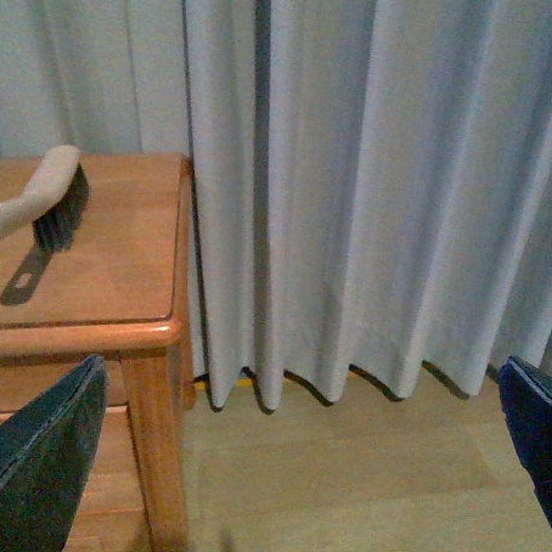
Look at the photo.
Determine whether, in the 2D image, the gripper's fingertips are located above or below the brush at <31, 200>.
below
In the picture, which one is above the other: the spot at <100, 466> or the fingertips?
the fingertips
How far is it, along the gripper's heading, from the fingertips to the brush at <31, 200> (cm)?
28.4 cm
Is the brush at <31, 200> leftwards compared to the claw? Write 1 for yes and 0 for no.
1
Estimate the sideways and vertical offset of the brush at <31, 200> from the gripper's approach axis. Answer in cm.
19.3 cm to the left / 7.8 cm down
